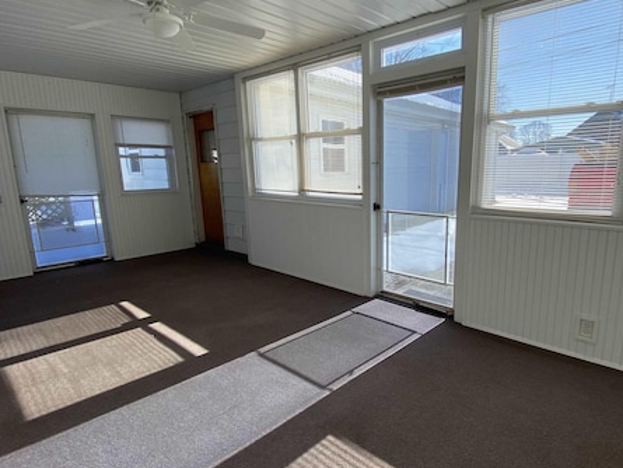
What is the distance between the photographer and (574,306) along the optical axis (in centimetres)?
237

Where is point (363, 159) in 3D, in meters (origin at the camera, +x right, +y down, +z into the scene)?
(0.54, -0.75, 3.63)

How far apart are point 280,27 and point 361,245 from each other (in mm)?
2157

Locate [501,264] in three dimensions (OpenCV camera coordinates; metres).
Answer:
(1.51, 0.24, 2.72)

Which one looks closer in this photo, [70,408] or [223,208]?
[70,408]

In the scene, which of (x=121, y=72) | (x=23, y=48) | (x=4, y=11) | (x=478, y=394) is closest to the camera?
(x=478, y=394)

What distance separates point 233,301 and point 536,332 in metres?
2.84

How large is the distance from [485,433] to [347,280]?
2.33 m

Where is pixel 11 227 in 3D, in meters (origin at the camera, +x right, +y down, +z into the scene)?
(-3.63, -0.08, 5.17)

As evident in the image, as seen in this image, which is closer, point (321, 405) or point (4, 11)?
point (321, 405)

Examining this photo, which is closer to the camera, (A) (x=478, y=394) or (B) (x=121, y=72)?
(A) (x=478, y=394)

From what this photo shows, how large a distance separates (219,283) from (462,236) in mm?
2930

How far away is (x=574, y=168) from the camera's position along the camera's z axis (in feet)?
7.47

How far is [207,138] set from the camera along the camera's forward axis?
6.25 m

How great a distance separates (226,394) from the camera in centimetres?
236

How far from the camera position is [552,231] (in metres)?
2.41

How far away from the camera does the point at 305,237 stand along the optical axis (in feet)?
14.6

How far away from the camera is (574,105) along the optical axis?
222cm

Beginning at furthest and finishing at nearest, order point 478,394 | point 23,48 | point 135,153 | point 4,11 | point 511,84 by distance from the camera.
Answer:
point 135,153 > point 23,48 > point 4,11 > point 511,84 > point 478,394

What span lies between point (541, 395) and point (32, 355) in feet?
11.7

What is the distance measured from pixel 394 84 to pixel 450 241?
153 cm

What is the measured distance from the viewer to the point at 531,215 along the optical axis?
2518mm

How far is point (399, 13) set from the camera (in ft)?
9.48
